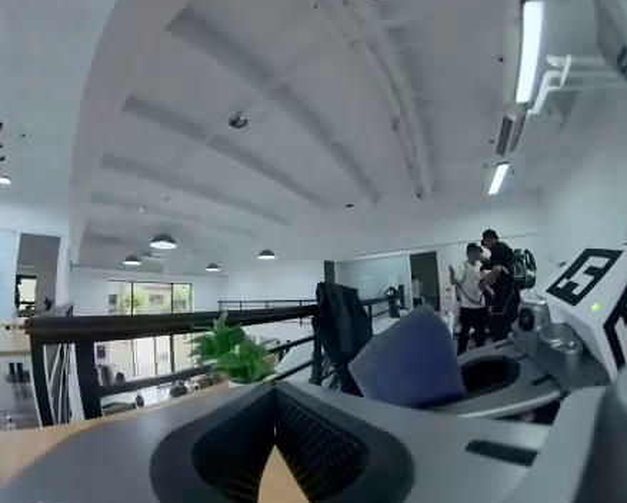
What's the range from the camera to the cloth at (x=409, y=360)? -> around 13cm
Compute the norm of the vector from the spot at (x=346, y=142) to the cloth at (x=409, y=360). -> around 405cm
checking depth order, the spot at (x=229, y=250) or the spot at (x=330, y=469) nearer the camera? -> the spot at (x=330, y=469)
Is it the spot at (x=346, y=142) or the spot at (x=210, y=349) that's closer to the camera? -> the spot at (x=210, y=349)
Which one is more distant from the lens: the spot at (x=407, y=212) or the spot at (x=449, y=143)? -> the spot at (x=407, y=212)
